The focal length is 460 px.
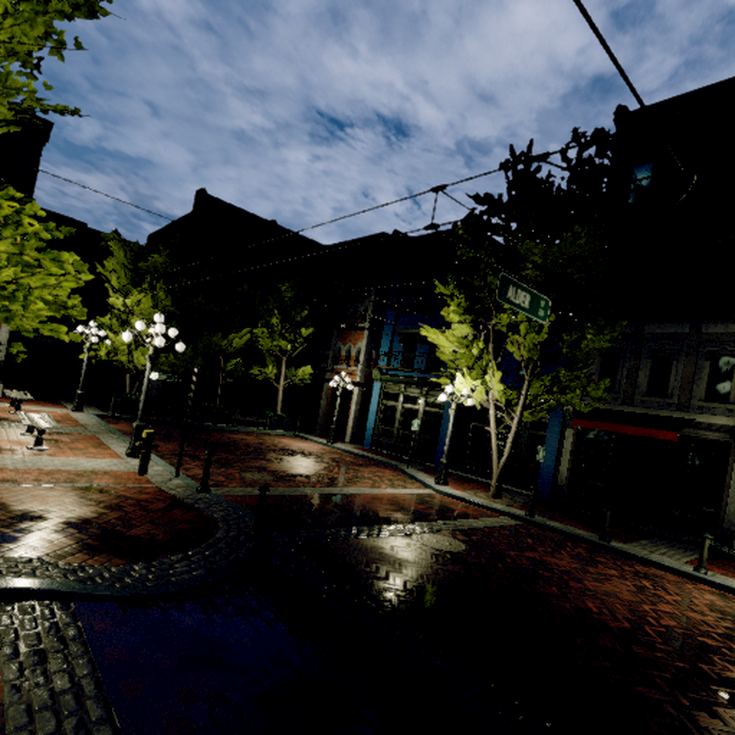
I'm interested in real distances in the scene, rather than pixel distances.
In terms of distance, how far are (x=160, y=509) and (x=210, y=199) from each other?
86.6 feet

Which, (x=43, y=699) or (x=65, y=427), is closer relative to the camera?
(x=43, y=699)

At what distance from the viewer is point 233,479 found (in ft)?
38.1

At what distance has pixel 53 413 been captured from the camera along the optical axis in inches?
680

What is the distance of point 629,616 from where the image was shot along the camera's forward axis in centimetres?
666

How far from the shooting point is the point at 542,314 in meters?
8.65

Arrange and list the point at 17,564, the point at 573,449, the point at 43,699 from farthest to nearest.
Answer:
the point at 573,449, the point at 17,564, the point at 43,699

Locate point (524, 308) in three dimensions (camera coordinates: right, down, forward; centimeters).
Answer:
(281, -103, 823)

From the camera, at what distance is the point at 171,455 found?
13544mm

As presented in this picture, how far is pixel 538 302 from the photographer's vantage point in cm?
852

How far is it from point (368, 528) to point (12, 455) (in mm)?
7691

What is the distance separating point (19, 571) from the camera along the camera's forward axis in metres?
4.82

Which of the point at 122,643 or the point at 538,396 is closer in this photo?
the point at 122,643

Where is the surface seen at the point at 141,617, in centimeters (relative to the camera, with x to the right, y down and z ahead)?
(-227, 253, 452)

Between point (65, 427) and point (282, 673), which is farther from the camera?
point (65, 427)

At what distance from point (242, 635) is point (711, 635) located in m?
6.77

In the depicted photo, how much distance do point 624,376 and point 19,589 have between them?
16.7 m

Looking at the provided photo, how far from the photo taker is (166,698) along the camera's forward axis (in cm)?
343

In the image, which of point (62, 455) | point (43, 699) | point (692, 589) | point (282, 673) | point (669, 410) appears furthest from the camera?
point (669, 410)

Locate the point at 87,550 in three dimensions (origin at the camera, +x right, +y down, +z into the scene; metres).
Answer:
(-3.58, 2.35, 5.83)

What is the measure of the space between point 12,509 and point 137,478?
307 cm

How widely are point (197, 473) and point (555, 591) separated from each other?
28.3 ft

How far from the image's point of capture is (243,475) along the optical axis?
12.3 meters
